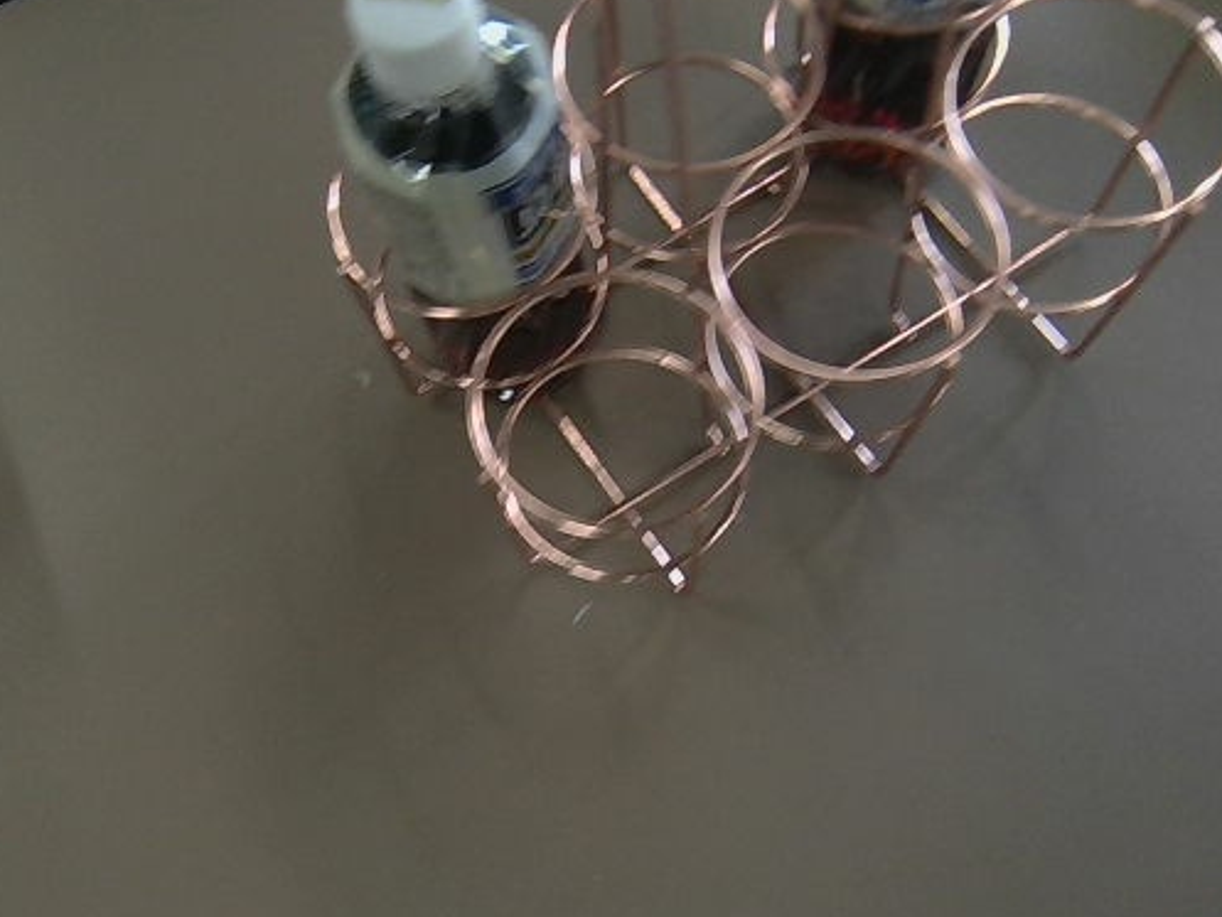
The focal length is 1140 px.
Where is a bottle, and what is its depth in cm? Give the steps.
Position in the image: (441, 104)
Opposite edges: (360, 184), (565, 140)
Size in pixels = √((565 - 360)² + (184 - 140)²) = 210 px
Actual size ≈ 6.6 cm
Distance = focal length · actual size / size in pixels = 1140 · 6.6 / 210 = 35.8 cm
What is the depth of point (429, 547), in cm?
45.8
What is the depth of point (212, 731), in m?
0.452
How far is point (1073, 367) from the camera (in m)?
0.440
